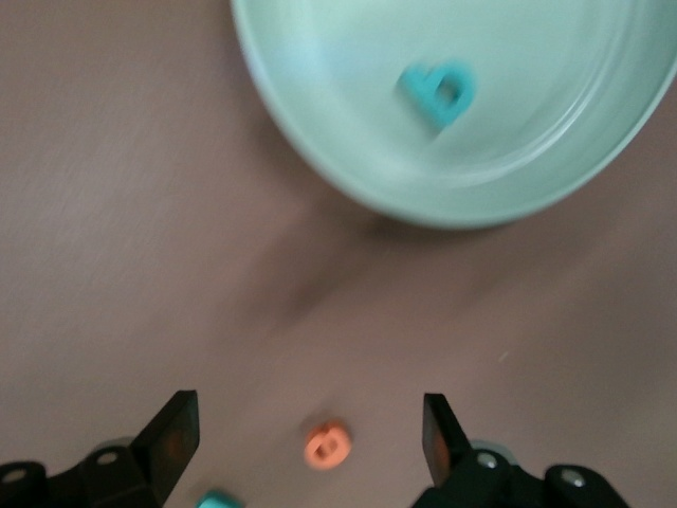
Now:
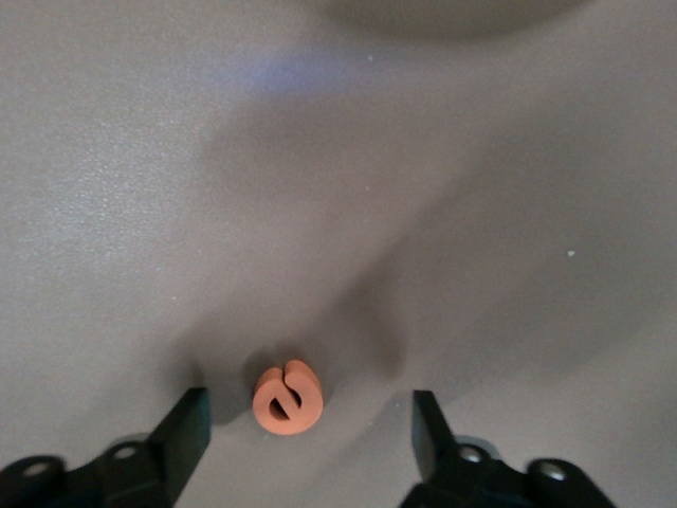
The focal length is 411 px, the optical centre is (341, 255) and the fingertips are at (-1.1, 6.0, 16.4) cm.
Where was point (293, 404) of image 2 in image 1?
[330, 450]
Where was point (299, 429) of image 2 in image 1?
[332, 465]
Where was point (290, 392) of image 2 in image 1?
[328, 442]
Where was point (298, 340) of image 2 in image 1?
[337, 407]
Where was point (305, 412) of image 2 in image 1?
[337, 454]
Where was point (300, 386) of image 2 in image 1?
[336, 437]
